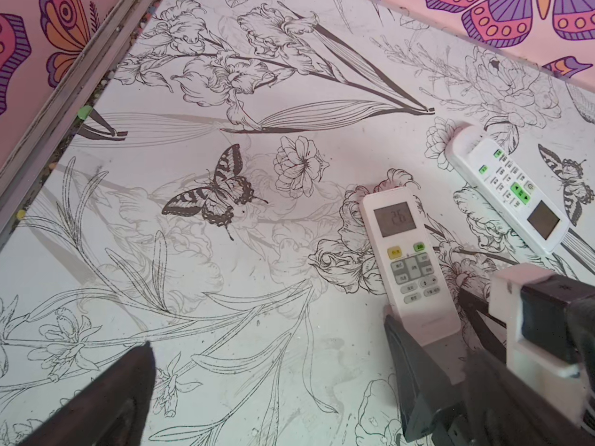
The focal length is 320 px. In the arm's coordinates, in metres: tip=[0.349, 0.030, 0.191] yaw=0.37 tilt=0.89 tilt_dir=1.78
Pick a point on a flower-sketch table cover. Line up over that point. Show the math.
Flower-sketch table cover: pixel (191, 241)
Going straight down, the gripper lands at: (259, 348)
Error right in the image ≈ -0.063 m
Error up in the image ≈ 0.080 m
Image right, in the arm's axes = (cos(yaw), sin(yaw)) = (cos(0.37), sin(0.37)) = (0.932, 0.362)
Image up, in the arm's axes = (-sin(yaw), cos(yaw)) = (-0.362, 0.932)
Move = error right × image right + error up × image up = -0.063 × (0.932, 0.362) + 0.080 × (-0.362, 0.932) = (-0.088, 0.052) m
Goal = tip + move = (0.349, 0.030) + (-0.088, 0.052) = (0.261, 0.082) m
Distance to move = √((-0.088)² + 0.052²) = 0.102 m
Lined up already (within 0.02 m)? 0.102 ≥ 0.02, so no
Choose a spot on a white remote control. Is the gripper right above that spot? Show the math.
White remote control: pixel (419, 295)
Going straight down, the gripper lands at: (259, 348)
Error right in the image ≈ 0.137 m
Error up in the image ≈ 0.038 m
Image right, in the arm's axes = (cos(yaw), sin(yaw)) = (cos(0.37), sin(0.37)) = (0.932, 0.362)
Image up, in the arm's axes = (-sin(yaw), cos(yaw)) = (-0.362, 0.932)
Move = error right × image right + error up × image up = 0.137 × (0.932, 0.362) + 0.038 × (-0.362, 0.932) = (0.114, 0.085) m
Goal = tip + move = (0.349, 0.030) + (0.114, 0.085) = (0.463, 0.115) m
Distance to move = √(0.114² + 0.085²) = 0.142 m
Lined up (within 0.02 m)? 0.142 ≥ 0.02, so no
